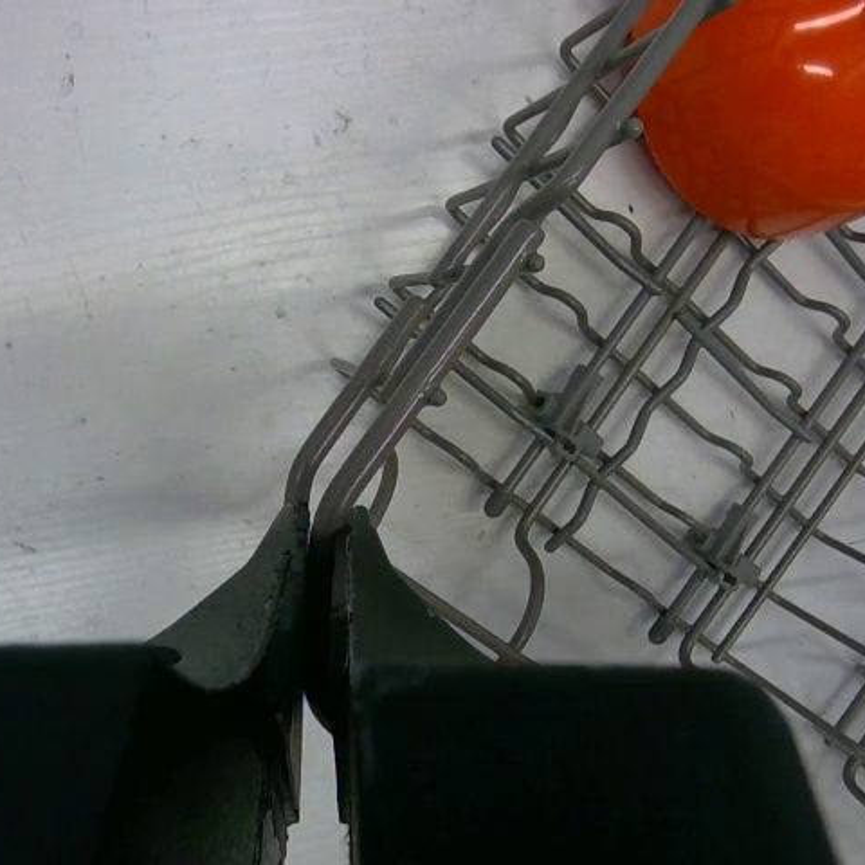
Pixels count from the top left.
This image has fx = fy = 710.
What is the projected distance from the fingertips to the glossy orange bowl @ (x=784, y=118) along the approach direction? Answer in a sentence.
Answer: Depth-wise, along the approach, the glossy orange bowl lies in front of the fingers by 10.0 cm.
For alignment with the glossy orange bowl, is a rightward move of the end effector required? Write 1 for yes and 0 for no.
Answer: 1
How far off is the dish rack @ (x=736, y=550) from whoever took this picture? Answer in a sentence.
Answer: The dish rack appears at a camera distance of 25.1 cm.
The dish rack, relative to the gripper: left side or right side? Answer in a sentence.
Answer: The side of the gripper that the dish rack is on is the right.
